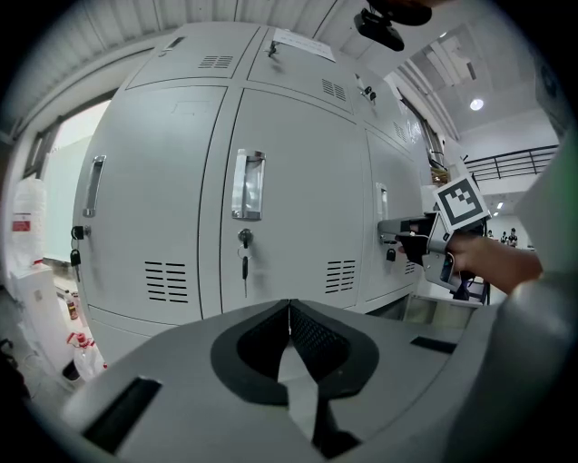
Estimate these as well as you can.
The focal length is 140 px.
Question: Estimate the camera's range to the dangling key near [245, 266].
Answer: 156 millimetres.

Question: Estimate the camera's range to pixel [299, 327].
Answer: 87 millimetres.

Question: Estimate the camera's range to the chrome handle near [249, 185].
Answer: 190 millimetres.

